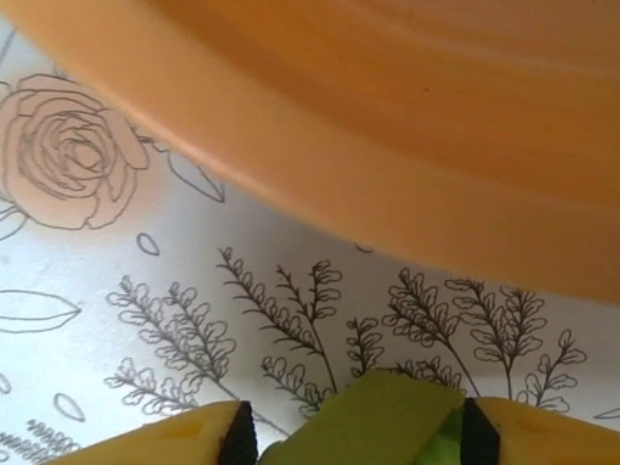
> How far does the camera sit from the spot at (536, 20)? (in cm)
Its depth is about 8.3 cm.
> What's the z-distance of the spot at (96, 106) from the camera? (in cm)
I'd estimate 9.5 cm.
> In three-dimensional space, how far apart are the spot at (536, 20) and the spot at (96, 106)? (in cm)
It's about 7.2 cm.
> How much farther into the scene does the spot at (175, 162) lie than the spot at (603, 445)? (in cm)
Something like 2.7 cm.
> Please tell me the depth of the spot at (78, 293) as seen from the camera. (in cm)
10.4 cm.
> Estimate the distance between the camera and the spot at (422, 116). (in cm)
Around 8.7 cm.
